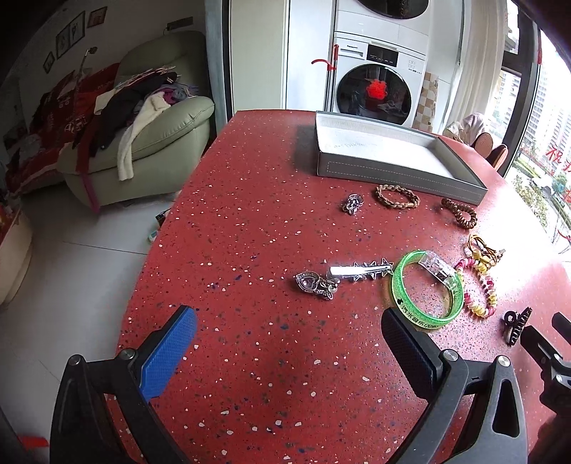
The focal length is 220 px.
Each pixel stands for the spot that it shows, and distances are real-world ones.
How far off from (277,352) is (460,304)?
15.8 centimetres

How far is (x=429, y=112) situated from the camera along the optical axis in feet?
3.578

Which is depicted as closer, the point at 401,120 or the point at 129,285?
the point at 129,285

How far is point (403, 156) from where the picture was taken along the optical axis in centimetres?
33.4

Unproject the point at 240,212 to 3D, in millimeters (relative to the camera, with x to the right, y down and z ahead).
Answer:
(-51, -34, 231)

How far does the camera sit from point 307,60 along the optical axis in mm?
967

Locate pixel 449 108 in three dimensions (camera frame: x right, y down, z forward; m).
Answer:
(1.229, -1.033, 1.092)

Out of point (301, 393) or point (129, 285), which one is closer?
point (301, 393)

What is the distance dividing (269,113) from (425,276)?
0.494 metres

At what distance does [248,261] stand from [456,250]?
0.756ft

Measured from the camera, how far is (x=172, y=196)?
1.097 metres

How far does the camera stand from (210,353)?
0.446 ft

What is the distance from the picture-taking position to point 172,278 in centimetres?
17.4

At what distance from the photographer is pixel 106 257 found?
84.0 cm

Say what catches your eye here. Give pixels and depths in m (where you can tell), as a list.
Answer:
- silver heart pendant [316, 284]: 0.167 m
- star hair clip [360, 271]: 0.174 m
- green bangle [427, 291]

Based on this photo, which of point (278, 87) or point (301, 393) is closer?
point (301, 393)

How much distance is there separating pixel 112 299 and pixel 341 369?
996mm

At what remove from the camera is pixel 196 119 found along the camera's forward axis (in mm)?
748
